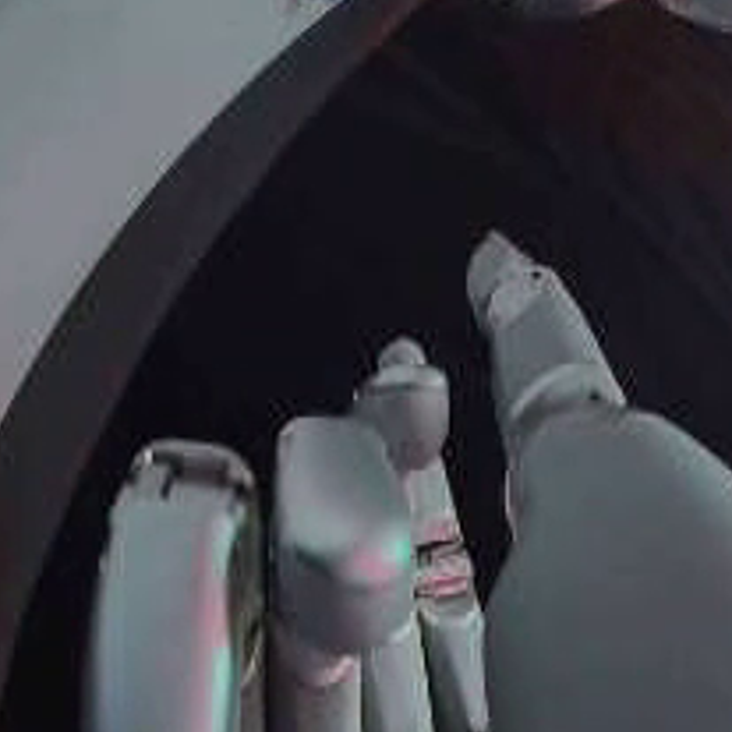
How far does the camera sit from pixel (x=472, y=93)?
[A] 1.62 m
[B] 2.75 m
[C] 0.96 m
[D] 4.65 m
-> C
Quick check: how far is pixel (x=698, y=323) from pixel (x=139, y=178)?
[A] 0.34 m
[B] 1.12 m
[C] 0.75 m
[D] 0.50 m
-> B
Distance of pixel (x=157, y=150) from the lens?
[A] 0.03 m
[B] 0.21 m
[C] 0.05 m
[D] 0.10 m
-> B
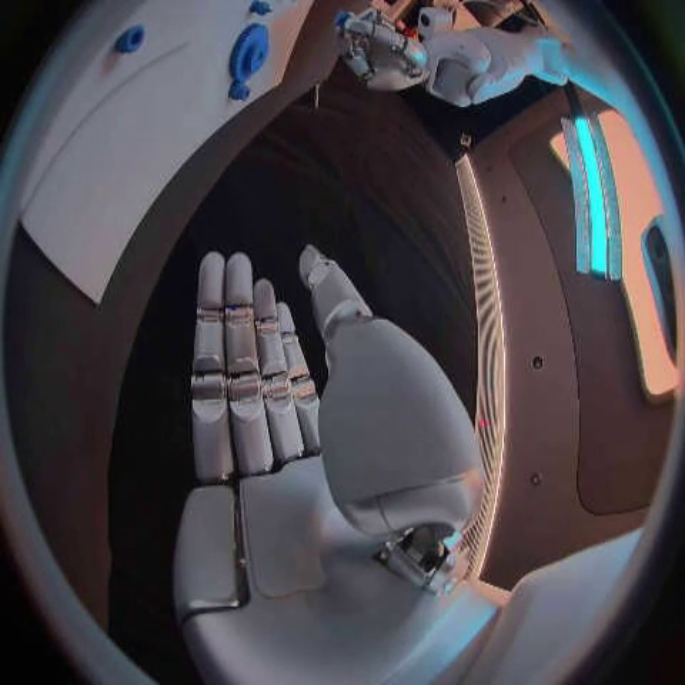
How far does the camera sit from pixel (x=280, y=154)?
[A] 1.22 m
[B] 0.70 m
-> B
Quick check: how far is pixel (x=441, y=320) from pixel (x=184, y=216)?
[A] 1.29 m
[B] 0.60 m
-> A
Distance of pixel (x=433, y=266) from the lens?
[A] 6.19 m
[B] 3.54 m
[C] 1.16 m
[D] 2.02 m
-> C
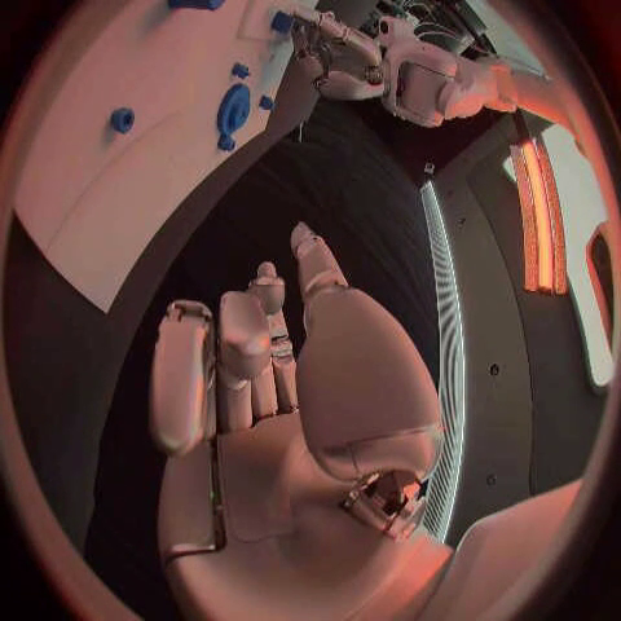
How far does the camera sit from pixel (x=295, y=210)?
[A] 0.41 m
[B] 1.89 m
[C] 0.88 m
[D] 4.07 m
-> C
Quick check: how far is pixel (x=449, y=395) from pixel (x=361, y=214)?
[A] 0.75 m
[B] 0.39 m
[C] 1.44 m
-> C
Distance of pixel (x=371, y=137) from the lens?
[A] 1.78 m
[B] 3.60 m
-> A
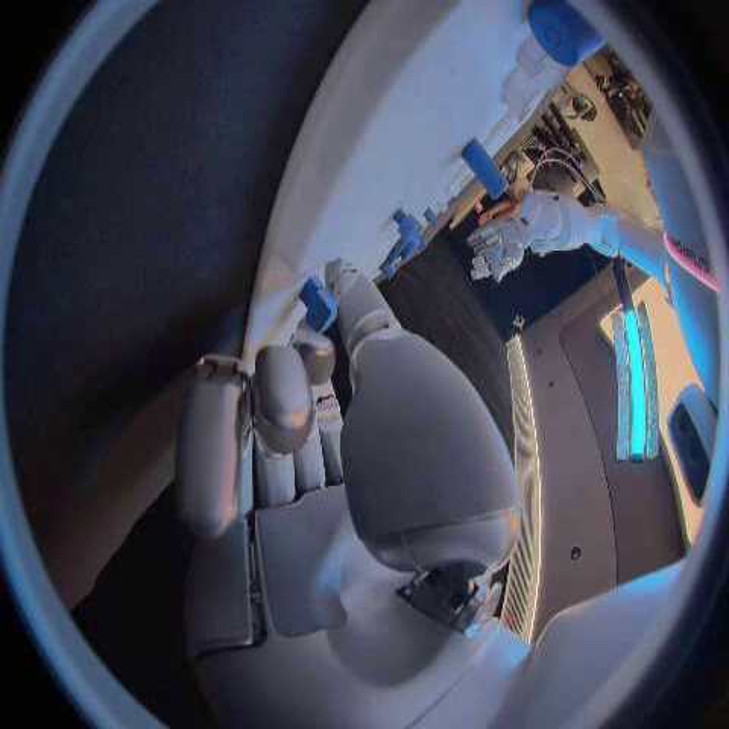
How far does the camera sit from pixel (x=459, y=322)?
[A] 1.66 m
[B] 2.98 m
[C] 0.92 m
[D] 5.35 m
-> A
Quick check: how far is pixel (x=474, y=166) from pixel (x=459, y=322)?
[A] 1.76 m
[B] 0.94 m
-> A
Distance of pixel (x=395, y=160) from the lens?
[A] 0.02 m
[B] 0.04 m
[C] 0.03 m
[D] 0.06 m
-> D
